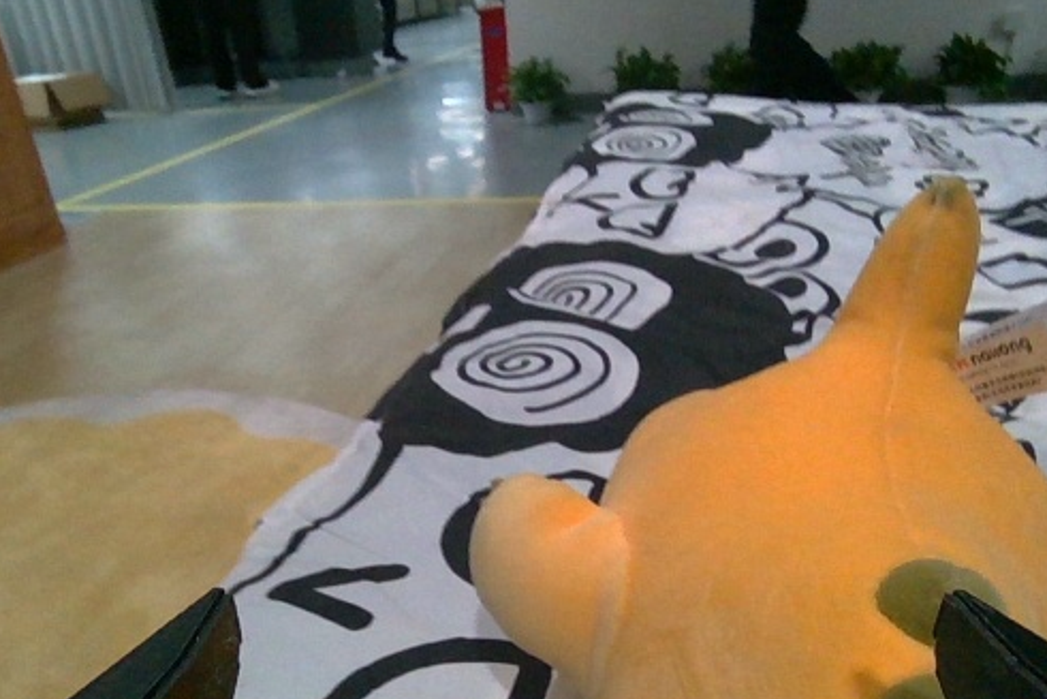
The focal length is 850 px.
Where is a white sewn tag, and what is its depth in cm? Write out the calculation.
Location: (1018, 353)
Opposite edges: (1004, 317), (1035, 394)
Span in pixels = √((1035 − 1004)² + (394 − 317)²) = 83 px
True span ≈ 2.4 cm
Depth = focal length × true span / span in pixels = 850 × 2.4 / 83 = 24.6 cm
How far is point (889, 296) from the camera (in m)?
0.233
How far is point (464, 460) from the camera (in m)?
0.422
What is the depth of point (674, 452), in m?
0.227
